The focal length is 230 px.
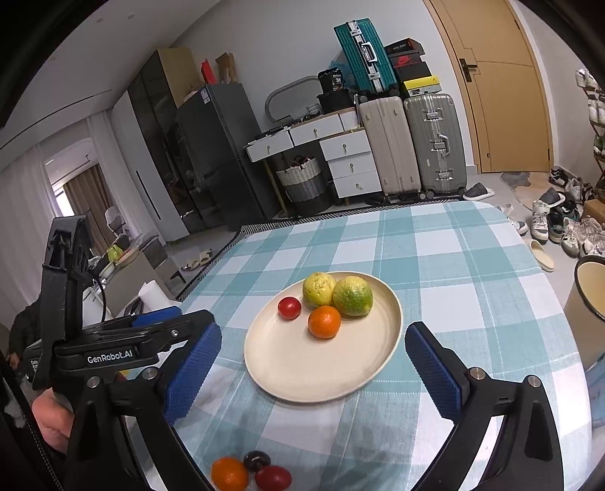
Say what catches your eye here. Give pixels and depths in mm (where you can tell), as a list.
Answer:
- cream pot [590, 291]
- cream plate [303, 374]: 261 mm
- red tomato [289, 308]: 340 mm
- red fruit [273, 478]
- dark plum [256, 461]

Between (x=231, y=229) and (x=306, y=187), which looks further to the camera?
(x=231, y=229)

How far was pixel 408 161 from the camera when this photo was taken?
4.855 ft

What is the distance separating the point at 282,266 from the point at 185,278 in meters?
1.807

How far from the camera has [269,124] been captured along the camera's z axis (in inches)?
86.98

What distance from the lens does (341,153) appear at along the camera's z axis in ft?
5.342

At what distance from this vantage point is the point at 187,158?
235.7 cm

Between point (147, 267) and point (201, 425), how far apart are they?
1288mm

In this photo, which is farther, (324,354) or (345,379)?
(324,354)

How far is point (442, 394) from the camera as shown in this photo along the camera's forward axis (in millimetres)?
68

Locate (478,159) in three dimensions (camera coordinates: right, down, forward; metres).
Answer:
(1.646, -1.018, 1.721)

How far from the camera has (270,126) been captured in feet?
7.279

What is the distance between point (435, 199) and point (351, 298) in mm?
1592

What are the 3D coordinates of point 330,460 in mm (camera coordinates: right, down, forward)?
(17, 195, 165)

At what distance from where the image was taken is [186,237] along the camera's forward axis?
326.0 cm

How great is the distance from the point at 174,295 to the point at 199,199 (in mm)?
1522

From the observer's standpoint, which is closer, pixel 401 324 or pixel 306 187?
pixel 401 324

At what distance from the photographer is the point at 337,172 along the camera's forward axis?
1753mm
